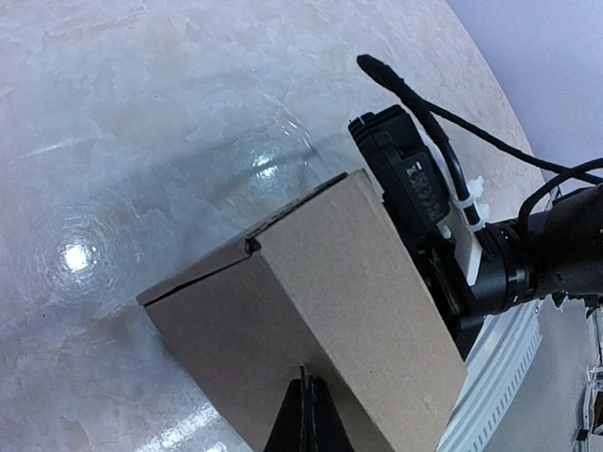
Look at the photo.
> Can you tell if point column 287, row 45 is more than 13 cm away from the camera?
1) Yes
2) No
1
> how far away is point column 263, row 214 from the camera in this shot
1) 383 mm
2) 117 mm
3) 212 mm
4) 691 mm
3
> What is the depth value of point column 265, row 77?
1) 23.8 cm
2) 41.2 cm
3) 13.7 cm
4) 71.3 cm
1
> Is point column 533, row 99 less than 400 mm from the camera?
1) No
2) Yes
1
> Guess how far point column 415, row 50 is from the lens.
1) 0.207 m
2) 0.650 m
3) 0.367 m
3
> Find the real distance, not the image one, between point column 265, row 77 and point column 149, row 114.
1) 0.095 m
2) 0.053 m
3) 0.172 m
1
